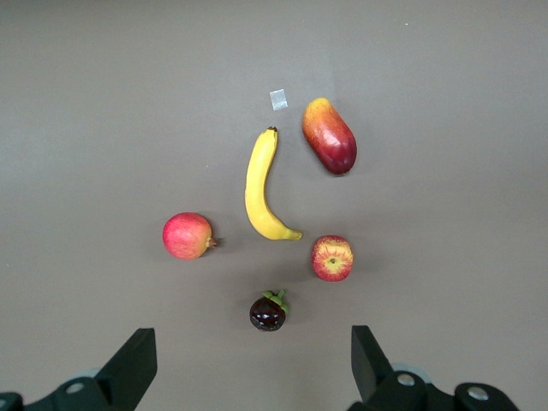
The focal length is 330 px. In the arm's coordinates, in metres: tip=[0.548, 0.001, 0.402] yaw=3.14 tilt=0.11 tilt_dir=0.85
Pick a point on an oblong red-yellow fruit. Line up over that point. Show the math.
Oblong red-yellow fruit: pixel (328, 134)
Going straight down, the gripper lands at: (287, 205)
Gap right in the picture ≈ 0.065 m
Gap up in the picture ≈ 0.113 m
Picture right, in the arm's axes = (cos(yaw), sin(yaw)) = (cos(3.14), sin(3.14)) = (-1.000, 0.002)
Picture up, in the arm's axes = (-sin(yaw), cos(yaw)) = (-0.002, -1.000)
Move = gap right · picture right + gap up · picture up = 0.065 · (-1.000, 0.002) + 0.113 · (-0.002, -1.000) = (-0.065, -0.113) m
Target = tip + move = (0.548, 0.001) + (-0.065, -0.113) = (0.483, -0.112) m
Length of the move = √((-0.065)² + (-0.113)²) = 0.130 m
Lined up to begin with (within 0.02 m)? 0.130 ≥ 0.02, so no
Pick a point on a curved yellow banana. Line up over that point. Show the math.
Curved yellow banana: pixel (263, 220)
Going straight down, the gripper lands at: (287, 205)
Gap right in the picture ≈ -0.038 m
Gap up in the picture ≈ -0.019 m
Picture right, in the arm's axes = (cos(yaw), sin(yaw)) = (cos(3.14), sin(3.14)) = (-1.000, 0.002)
Picture up, in the arm's axes = (-sin(yaw), cos(yaw)) = (-0.002, -1.000)
Move = gap right · picture right + gap up · picture up = -0.038 · (-1.000, 0.002) + (-0.019) · (-0.002, -1.000) = (0.038, 0.019) m
Target = tip + move = (0.548, 0.001) + (0.038, 0.019) = (0.586, 0.020) m
Length of the move = √(0.038² + 0.019²) = 0.042 m
Lined up to begin with (within 0.02 m)? 0.042 ≥ 0.02, so no
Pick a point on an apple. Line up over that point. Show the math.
Apple: pixel (331, 252)
Going straight down, the gripper lands at: (287, 205)
Gap right in the picture ≈ 0.070 m
Gap up in the picture ≈ -0.064 m
Picture right, in the arm's axes = (cos(yaw), sin(yaw)) = (cos(3.14), sin(3.14)) = (-1.000, 0.002)
Picture up, in the arm's axes = (-sin(yaw), cos(yaw)) = (-0.002, -1.000)
Move = gap right · picture right + gap up · picture up = 0.070 · (-1.000, 0.002) + (-0.064) · (-0.002, -1.000) = (-0.070, 0.064) m
Target = tip + move = (0.548, 0.001) + (-0.070, 0.064) = (0.478, 0.065) m
Length of the move = √((-0.070)² + 0.064²) = 0.095 m
Lined up to begin with (within 0.02 m)? 0.095 ≥ 0.02, so no
